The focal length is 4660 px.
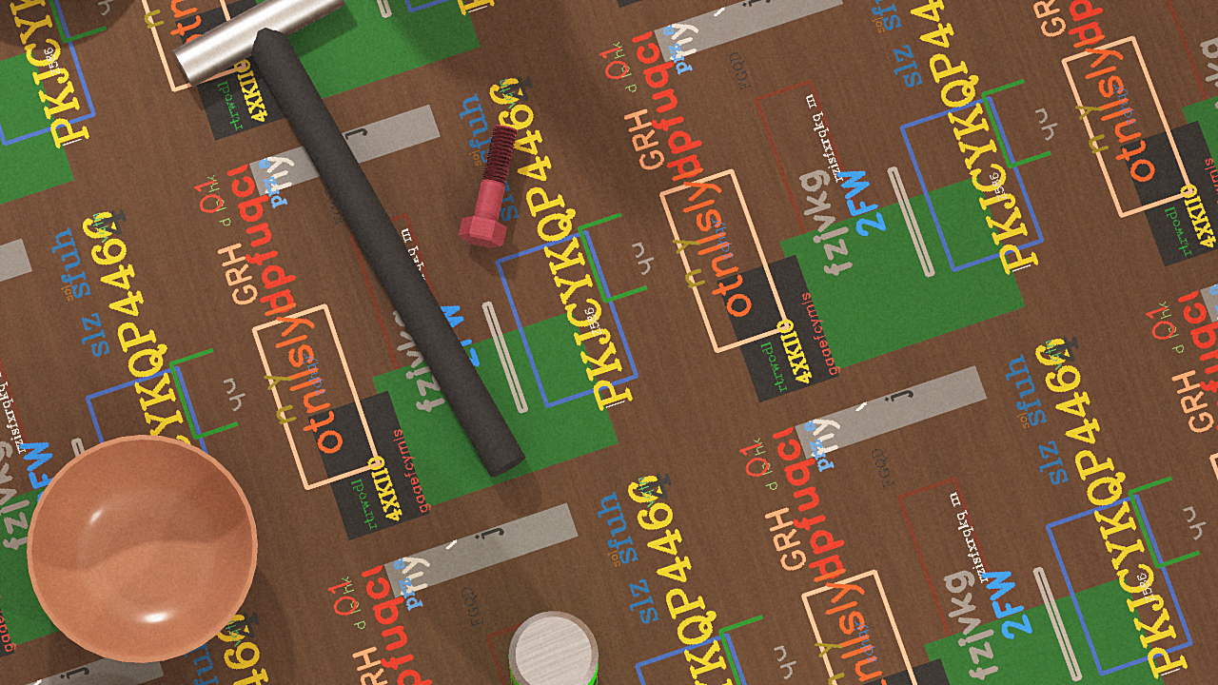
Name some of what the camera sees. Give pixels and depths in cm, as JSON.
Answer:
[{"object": "bolt", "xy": [491, 193], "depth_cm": 292.9}]

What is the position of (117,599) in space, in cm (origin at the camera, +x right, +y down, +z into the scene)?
(-30.5, 16.0, 289.1)

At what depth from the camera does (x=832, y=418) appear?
115.05 inches

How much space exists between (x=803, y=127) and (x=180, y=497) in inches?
18.04

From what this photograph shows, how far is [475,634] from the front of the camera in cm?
289.3

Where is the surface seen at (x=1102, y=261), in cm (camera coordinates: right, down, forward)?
(31.1, -5.1, 294.4)

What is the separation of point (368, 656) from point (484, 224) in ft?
0.918

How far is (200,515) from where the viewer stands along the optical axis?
289.8cm

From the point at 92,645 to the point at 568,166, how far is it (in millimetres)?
428

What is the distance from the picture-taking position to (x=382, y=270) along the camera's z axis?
2.917 meters

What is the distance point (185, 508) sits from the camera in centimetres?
290.1

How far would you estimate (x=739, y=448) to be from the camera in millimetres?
2918

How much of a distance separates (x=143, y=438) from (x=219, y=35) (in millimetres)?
268

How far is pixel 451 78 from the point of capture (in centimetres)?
296.4

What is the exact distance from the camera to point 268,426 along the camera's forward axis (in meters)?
2.918
